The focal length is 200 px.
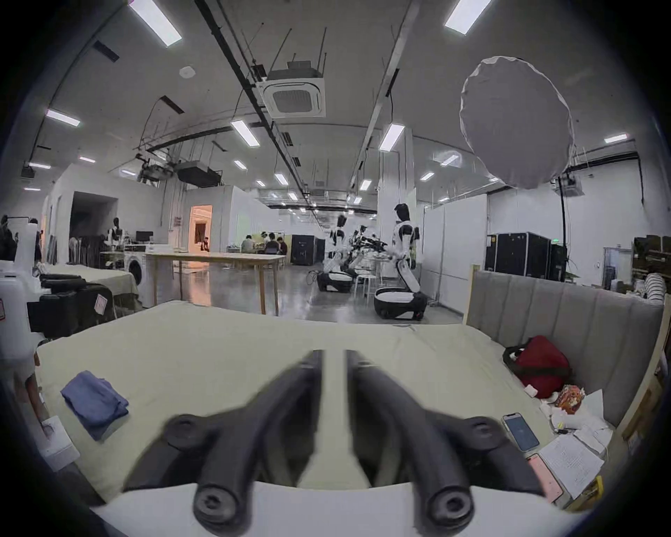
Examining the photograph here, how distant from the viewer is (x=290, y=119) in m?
5.20

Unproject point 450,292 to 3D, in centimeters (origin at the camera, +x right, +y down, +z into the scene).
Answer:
(184.6, 37.6, 283.2)

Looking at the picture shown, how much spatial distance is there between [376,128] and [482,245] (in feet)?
18.11

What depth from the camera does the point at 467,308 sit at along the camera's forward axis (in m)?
1.05

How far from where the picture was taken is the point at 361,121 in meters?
5.14

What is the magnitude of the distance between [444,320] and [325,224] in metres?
6.65

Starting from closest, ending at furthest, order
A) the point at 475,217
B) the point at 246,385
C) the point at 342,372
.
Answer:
the point at 246,385 < the point at 342,372 < the point at 475,217

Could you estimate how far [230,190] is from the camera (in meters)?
6.22

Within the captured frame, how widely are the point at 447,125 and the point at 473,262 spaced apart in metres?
5.05

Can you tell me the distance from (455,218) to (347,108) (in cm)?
449.4

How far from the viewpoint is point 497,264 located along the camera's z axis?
3.38 metres

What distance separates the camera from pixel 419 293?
2.48 meters

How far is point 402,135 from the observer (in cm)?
539.7

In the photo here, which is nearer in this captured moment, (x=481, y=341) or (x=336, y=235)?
(x=481, y=341)

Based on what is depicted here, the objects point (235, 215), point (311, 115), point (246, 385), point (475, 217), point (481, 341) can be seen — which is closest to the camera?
point (246, 385)

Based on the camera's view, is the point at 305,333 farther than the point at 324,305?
No

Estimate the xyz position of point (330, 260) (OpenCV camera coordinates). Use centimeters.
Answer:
(-9.6, -16.8, 396.6)

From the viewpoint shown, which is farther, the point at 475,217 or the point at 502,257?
the point at 502,257

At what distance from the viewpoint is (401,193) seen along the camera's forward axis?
5665 millimetres

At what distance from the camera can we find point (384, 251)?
93.94 inches

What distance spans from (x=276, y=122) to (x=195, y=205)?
433.1 cm

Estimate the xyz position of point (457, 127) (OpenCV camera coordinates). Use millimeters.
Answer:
(3800, -4383, 4352)

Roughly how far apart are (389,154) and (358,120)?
148.8cm
